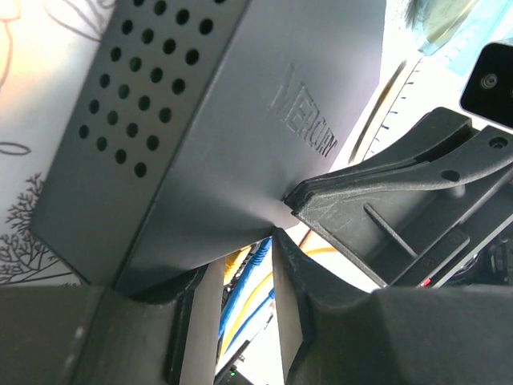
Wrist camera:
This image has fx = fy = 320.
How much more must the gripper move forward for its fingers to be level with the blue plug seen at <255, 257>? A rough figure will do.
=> The blue plug seen at <255, 257> is 0.01 meters ahead.
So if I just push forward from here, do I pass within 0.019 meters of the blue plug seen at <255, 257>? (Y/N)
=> N
